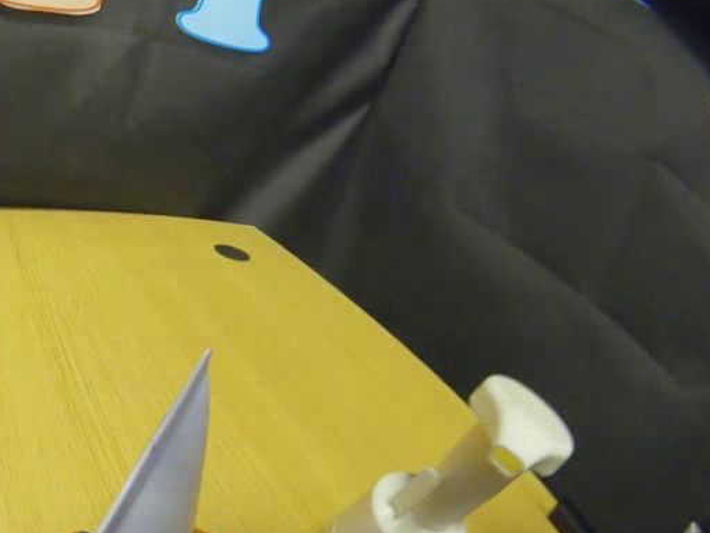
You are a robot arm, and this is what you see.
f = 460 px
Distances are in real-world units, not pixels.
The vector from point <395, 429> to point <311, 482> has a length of 0.132 m.
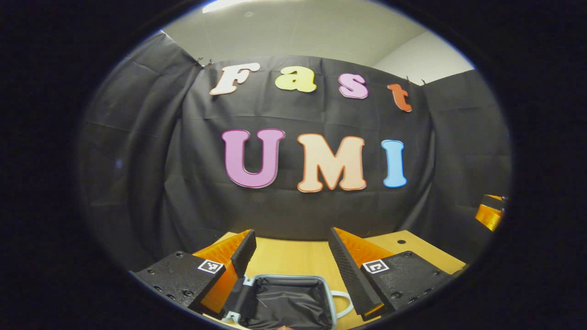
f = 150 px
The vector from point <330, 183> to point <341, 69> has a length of 0.646 m.
